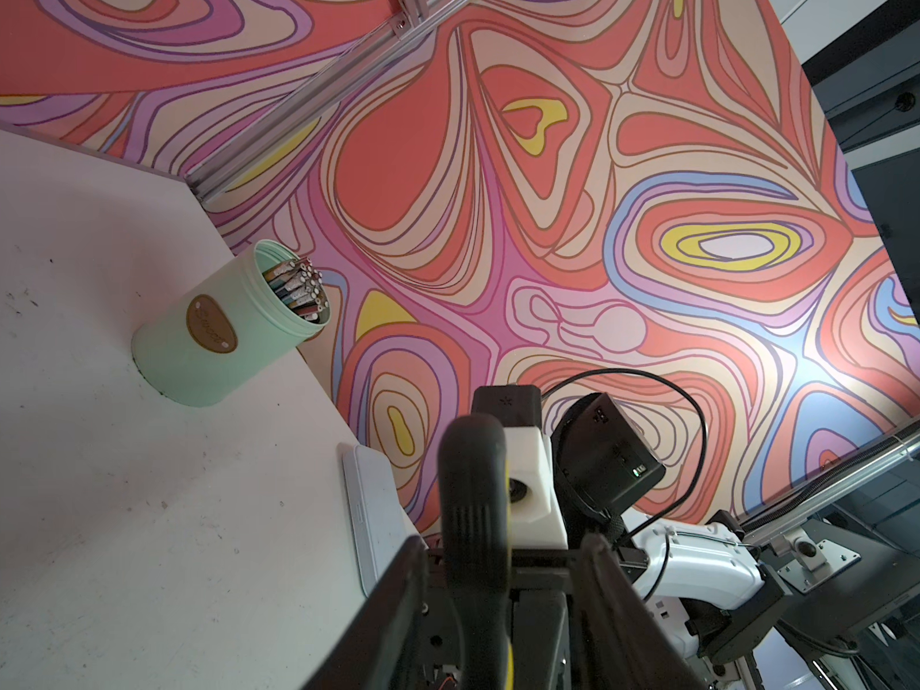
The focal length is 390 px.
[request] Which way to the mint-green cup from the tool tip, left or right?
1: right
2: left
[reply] 2
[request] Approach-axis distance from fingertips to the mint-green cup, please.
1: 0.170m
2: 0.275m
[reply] 2
